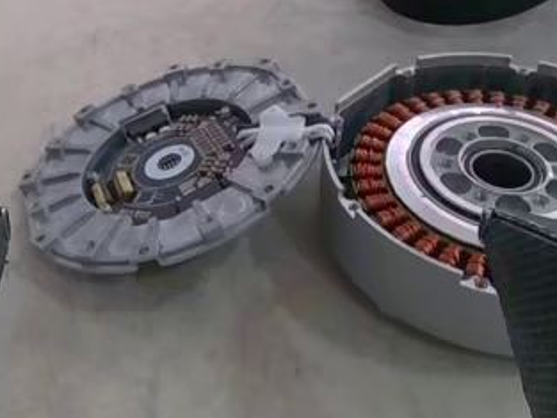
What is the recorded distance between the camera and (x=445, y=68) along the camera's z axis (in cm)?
21.2

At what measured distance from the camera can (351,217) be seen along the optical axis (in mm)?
167

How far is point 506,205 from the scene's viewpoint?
0.179 m

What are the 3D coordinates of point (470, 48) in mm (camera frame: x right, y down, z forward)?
(70, -59, 265)

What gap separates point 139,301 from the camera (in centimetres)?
17.6

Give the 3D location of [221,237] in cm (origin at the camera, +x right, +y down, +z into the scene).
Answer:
(-1.3, 0.7, 16.3)

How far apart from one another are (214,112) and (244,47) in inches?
2.44

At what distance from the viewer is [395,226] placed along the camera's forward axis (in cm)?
17.4

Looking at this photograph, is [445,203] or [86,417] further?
[445,203]

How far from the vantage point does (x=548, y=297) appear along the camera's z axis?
9.1 cm

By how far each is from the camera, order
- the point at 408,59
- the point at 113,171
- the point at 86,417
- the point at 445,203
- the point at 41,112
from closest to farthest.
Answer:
the point at 86,417 → the point at 445,203 → the point at 113,171 → the point at 41,112 → the point at 408,59

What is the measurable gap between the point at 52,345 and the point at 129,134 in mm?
73

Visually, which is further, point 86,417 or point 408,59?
point 408,59

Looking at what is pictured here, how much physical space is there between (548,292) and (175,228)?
9.7cm

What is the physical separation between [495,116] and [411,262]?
63 mm

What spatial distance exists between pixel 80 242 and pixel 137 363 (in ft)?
0.114

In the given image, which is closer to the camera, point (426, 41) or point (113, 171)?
point (113, 171)

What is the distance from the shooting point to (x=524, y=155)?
0.617 ft

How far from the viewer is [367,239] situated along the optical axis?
0.165 m

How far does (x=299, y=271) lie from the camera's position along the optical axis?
185 millimetres

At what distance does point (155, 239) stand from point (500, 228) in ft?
0.285

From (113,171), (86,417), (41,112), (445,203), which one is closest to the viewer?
(86,417)

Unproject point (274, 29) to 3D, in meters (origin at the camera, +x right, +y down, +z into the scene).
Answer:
(-0.002, -0.070, 0.273)
